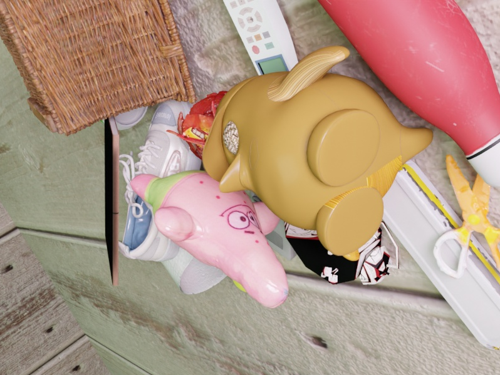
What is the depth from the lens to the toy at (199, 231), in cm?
67.4
